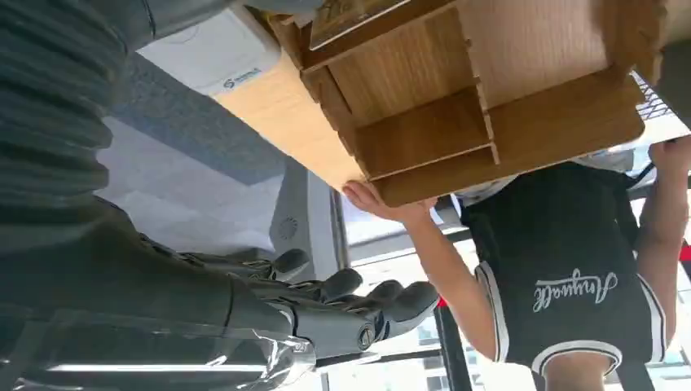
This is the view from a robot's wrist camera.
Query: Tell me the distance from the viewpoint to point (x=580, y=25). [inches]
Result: 9.5 inches.
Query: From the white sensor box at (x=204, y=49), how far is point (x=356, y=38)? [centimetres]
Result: Straight line: 12.4 centimetres.
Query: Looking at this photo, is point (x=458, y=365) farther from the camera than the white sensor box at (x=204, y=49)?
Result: yes
